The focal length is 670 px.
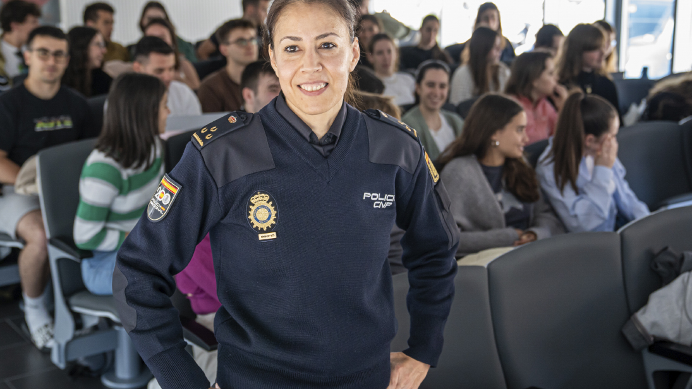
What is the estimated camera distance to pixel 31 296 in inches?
115

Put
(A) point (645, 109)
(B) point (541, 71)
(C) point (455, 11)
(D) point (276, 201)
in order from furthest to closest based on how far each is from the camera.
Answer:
(C) point (455, 11), (A) point (645, 109), (B) point (541, 71), (D) point (276, 201)

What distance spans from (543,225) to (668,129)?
143cm

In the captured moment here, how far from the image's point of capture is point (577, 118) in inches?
111

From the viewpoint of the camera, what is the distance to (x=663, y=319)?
6.33 feet

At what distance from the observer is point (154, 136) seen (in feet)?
8.39

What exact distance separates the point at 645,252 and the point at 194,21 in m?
6.99

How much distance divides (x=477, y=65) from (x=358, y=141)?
12.4 feet

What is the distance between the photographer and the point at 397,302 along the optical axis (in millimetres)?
1633

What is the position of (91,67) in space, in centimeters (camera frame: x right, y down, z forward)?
(-167, -84, 438)

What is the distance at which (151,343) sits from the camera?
1.02m

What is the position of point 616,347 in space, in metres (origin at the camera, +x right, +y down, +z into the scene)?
(0.80, 0.45, 1.95)

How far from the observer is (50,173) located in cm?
258

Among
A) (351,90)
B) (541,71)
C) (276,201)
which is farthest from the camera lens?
(541,71)

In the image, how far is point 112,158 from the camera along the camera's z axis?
245 centimetres

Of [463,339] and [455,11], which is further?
[455,11]

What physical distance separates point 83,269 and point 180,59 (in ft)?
8.96

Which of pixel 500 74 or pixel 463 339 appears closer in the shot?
pixel 463 339

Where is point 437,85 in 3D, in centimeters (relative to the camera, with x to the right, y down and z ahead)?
(49, -58, 358)

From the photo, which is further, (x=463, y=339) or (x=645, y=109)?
(x=645, y=109)

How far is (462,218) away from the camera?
102 inches

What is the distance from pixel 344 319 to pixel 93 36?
3863mm

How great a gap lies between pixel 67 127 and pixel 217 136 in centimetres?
265
